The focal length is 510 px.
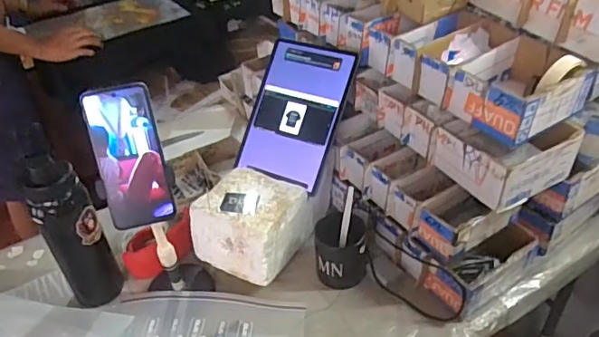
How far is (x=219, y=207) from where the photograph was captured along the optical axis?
2.611 ft

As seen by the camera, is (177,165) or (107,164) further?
(177,165)

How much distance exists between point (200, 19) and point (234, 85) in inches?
13.09

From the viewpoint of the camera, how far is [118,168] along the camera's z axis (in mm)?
615

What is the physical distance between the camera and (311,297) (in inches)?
32.67

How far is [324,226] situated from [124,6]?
126.4 cm

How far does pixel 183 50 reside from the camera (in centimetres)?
153.6

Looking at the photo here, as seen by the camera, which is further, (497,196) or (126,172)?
(497,196)

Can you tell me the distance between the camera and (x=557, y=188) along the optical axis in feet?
2.57

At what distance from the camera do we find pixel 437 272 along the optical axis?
772 mm

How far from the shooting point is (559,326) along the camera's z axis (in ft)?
4.17

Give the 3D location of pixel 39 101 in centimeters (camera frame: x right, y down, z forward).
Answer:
(-78.6, -20.4, 155.2)

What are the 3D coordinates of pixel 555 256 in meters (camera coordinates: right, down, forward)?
(0.426, 0.147, 0.855)

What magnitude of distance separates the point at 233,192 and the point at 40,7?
121.7 centimetres

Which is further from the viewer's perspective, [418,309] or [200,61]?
[200,61]

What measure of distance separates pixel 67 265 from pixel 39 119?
919 millimetres

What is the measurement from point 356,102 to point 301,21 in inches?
8.66

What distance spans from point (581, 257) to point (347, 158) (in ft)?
1.38

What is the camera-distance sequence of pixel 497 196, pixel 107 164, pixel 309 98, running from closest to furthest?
pixel 107 164 → pixel 497 196 → pixel 309 98

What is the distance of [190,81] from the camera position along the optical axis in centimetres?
149.9

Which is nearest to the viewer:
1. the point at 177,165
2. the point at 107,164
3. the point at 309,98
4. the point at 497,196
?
the point at 107,164

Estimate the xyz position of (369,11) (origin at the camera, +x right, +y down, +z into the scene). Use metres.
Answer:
(0.125, -0.280, 0.916)

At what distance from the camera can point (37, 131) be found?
1.53 meters
